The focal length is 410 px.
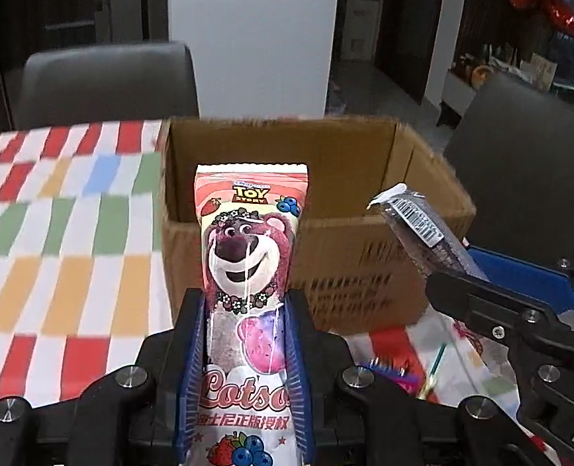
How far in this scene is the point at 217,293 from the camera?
117 millimetres

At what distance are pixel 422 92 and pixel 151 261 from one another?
283.0 centimetres

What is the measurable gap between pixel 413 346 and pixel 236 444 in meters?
0.305

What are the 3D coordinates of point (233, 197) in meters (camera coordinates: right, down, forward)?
(-0.018, -0.012, 0.134)

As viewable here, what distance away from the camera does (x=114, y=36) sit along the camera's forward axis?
1396 millimetres

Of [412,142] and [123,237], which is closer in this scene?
[412,142]

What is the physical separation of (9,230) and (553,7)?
9.257ft

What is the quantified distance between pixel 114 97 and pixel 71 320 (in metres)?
0.531

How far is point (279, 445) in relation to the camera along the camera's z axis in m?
0.104

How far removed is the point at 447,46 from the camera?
2.325 m

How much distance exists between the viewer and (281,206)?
13.4 centimetres

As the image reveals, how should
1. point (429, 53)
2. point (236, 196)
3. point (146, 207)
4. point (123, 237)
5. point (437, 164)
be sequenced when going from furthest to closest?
point (429, 53), point (146, 207), point (123, 237), point (437, 164), point (236, 196)

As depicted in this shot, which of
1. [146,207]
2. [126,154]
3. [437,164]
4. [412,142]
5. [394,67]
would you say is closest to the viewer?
[437,164]

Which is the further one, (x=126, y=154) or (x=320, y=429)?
(x=126, y=154)

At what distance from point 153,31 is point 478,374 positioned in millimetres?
1362

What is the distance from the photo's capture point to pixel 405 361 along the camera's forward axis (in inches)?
13.98

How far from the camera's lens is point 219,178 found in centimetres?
14.0

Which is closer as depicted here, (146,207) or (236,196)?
(236,196)

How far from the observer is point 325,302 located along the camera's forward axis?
32.2 centimetres

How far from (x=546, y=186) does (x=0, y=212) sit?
0.916 metres

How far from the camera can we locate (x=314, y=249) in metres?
0.274

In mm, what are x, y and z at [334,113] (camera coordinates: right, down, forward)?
(247, -602, 2001)

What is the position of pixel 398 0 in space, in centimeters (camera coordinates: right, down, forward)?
(99.1, -191.7, 294.4)
